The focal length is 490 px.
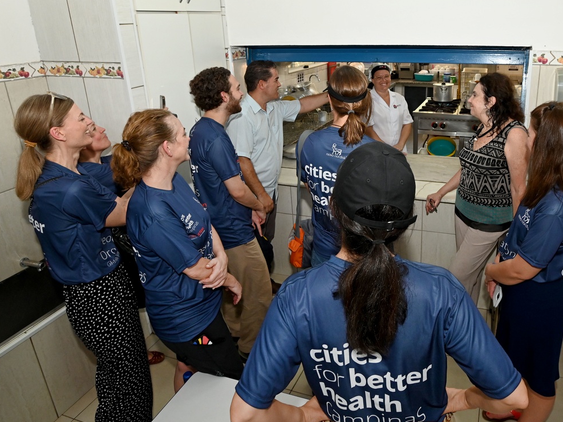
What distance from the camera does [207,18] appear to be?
2.86 metres

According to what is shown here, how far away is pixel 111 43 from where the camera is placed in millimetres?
2326

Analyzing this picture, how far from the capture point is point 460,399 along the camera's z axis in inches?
42.8

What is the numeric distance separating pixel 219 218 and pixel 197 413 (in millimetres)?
1096

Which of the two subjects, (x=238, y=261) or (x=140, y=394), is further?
(x=238, y=261)

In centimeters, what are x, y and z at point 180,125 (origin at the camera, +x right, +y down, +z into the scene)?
(-36, -31, 178)

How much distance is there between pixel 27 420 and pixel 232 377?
1048mm

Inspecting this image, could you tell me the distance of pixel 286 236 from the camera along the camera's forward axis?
3.31 meters

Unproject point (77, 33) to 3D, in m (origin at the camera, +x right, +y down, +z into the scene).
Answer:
(-0.98, -0.85, 2.40)

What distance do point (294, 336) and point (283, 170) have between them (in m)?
2.41

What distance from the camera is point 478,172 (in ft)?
7.00

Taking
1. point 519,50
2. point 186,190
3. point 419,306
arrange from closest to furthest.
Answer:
point 419,306 → point 186,190 → point 519,50

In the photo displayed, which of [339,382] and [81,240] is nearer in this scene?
[339,382]

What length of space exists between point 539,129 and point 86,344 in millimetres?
1832

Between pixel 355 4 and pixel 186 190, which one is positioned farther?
pixel 355 4

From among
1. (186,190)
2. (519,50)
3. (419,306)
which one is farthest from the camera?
(519,50)

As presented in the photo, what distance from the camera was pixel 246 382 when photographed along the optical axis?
3.21 feet

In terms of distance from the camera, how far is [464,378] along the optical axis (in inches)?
95.0

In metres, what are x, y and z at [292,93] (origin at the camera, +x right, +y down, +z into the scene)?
(0.09, -0.87, 3.64)

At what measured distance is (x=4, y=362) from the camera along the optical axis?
6.90 feet

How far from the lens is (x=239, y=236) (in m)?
2.45

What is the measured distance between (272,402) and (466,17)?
87.6 inches

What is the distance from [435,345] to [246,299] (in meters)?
1.69
